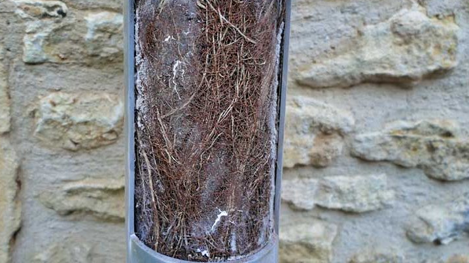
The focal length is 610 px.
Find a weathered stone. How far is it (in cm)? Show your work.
Pixel: (389, 53)
Endpoints: (297, 79), (456, 34)
Span in pixels = √((456 - 297)² + (79 - 34)²) = 165 px
Actual span ≈ 12.8 cm
Depth = focal length × actual span / span in pixels = 610 × 12.8 / 165 = 47.3 cm
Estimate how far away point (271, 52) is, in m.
0.360
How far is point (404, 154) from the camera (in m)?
0.492
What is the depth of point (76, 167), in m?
0.473
